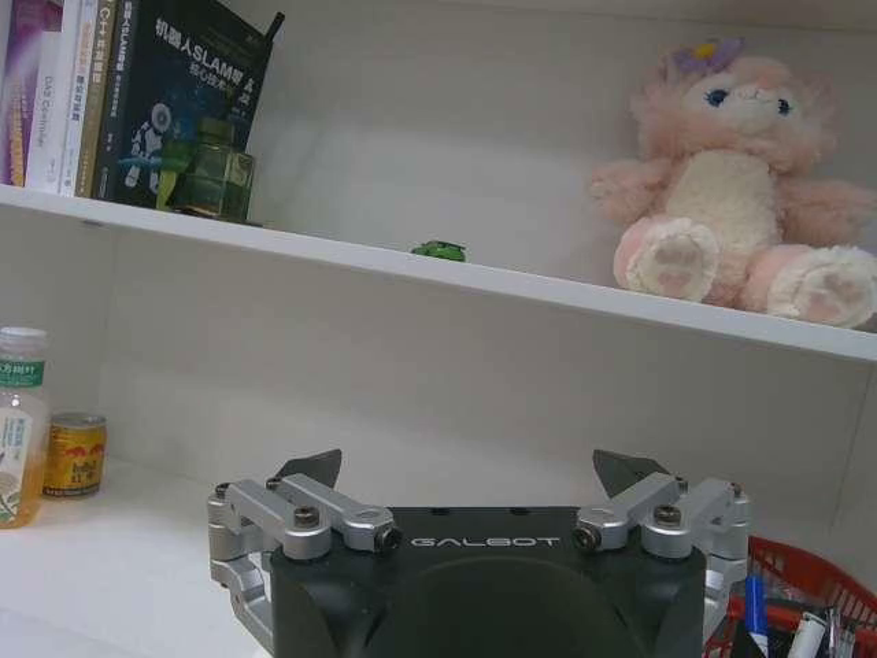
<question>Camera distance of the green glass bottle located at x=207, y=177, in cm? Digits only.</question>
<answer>59.1</answer>
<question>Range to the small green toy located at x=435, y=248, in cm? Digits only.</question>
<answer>52.5</answer>
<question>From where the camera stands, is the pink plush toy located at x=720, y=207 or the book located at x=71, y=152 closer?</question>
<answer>pink plush toy</answer>
